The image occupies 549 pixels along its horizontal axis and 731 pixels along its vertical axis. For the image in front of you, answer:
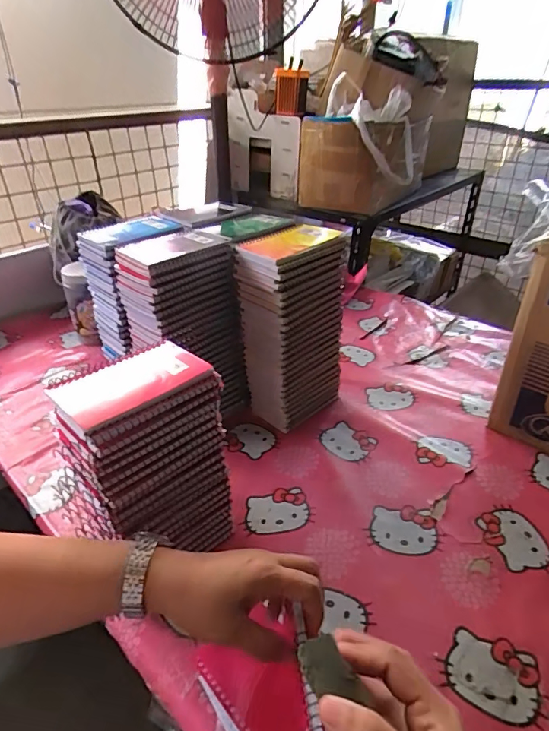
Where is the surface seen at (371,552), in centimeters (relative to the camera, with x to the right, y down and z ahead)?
(11.5, 22.2, 53.5)

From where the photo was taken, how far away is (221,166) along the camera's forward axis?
3.859ft

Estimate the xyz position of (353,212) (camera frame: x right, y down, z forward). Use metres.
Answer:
(0.206, -0.402, 1.179)

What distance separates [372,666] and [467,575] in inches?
11.22

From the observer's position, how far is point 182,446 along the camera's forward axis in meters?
0.431

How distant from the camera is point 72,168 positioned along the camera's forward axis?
1061 mm

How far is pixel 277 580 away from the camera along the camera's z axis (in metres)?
0.340

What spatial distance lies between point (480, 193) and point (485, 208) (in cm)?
8.8

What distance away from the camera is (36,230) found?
1.049 meters

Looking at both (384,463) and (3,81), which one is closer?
(384,463)

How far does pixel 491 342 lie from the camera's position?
93.0cm

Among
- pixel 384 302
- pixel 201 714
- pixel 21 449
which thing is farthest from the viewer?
pixel 384 302

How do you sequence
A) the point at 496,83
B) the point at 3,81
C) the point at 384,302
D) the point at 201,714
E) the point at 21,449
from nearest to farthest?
1. the point at 201,714
2. the point at 21,449
3. the point at 384,302
4. the point at 496,83
5. the point at 3,81

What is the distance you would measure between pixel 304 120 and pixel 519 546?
1067mm

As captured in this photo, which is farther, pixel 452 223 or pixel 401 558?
pixel 452 223

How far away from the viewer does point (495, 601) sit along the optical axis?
0.480 m

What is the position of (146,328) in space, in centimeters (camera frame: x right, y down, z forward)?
(-17.3, -5.0, 60.8)

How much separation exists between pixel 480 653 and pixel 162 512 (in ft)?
1.114

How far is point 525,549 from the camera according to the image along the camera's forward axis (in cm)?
53.0

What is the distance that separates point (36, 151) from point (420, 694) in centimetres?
115.5

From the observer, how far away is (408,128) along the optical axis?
1132 mm

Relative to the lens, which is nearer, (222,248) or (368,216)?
(222,248)

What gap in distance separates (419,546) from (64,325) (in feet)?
2.835
